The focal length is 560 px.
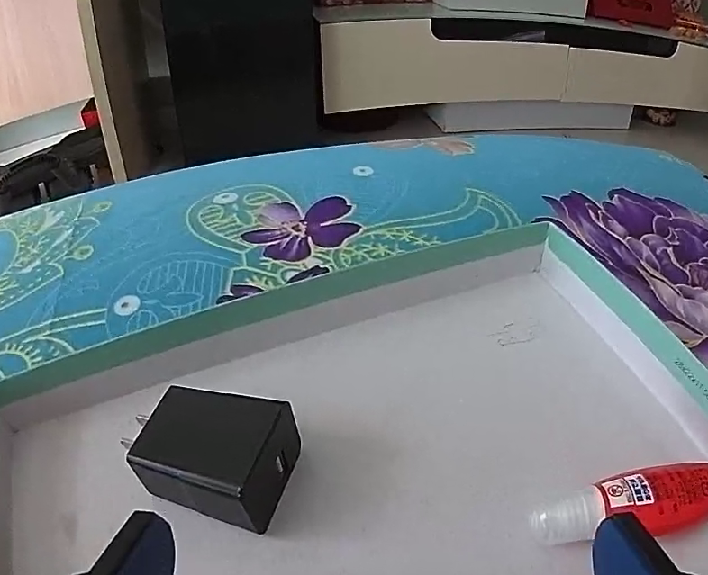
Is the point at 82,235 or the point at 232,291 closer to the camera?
the point at 232,291

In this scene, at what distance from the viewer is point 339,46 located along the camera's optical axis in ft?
3.898

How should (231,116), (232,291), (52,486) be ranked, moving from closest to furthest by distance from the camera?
1. (52,486)
2. (232,291)
3. (231,116)

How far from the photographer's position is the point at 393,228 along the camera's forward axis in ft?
1.056

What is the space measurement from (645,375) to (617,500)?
8.6 cm

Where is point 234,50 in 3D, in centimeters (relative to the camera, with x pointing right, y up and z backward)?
(-26.2, 52.7, -112.0)

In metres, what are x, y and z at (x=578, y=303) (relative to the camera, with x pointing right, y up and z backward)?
(0.114, -0.006, -0.265)

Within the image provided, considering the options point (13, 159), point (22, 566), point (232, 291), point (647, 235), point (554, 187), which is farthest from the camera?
point (13, 159)

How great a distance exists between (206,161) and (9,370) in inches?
42.25

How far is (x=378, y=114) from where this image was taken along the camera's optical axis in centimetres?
143.9

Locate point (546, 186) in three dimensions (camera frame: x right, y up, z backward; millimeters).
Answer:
(129, 71, -355)

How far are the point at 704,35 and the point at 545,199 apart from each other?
1.677 metres

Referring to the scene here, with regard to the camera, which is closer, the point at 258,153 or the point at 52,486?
the point at 52,486

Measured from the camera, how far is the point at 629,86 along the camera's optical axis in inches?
55.61

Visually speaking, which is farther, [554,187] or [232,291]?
[554,187]

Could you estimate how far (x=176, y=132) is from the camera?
1474 millimetres

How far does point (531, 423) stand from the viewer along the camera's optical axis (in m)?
0.213

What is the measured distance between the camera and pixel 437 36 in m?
1.239

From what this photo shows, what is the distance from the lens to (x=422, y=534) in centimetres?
17.8

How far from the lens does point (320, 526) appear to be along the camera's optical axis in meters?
0.183

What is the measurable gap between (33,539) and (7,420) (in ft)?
0.204

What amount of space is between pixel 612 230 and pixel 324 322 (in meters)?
0.192

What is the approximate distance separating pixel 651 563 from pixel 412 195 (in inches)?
11.40
